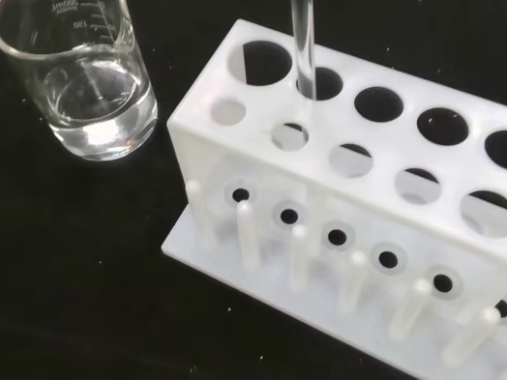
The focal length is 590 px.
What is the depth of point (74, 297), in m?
0.32
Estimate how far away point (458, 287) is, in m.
0.30
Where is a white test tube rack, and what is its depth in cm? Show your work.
Pixel: (330, 253)
Opposite edges: (330, 334), (414, 76)
Span in the image = sqrt((414 - 330)^2 + (334 - 76)^2) = 271 px
Real span ≈ 13.2 cm
Distance = focal length * real span / span in the image = 590 * 13.2 / 271 = 28.7 cm
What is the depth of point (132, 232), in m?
0.33
